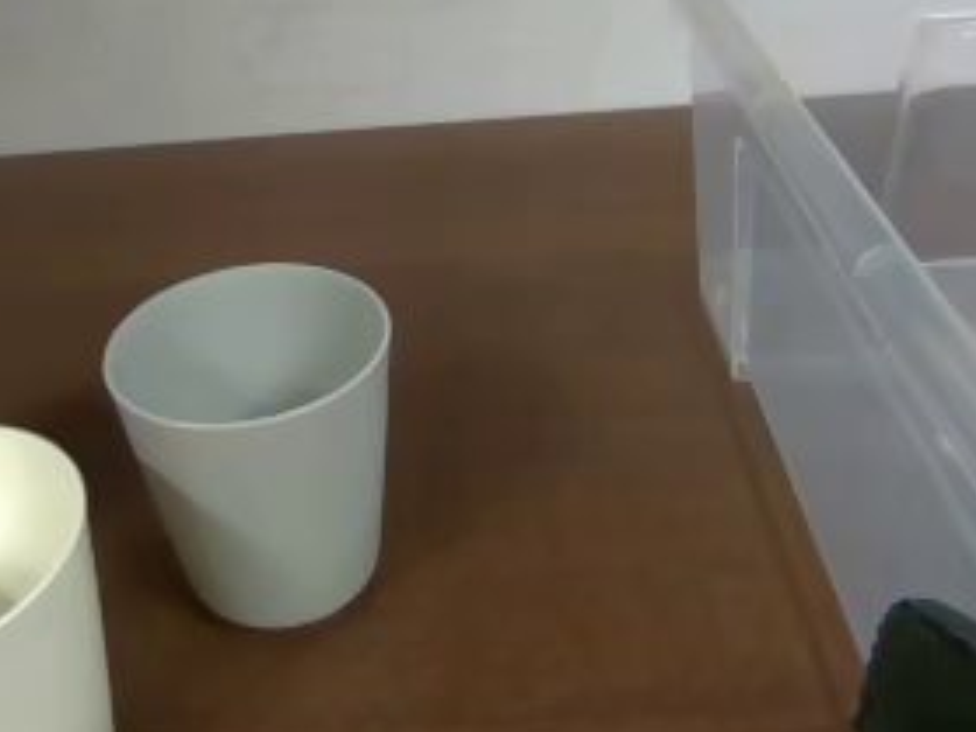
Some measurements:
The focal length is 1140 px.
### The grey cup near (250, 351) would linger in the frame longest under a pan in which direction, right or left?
left

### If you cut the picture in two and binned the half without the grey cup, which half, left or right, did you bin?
right

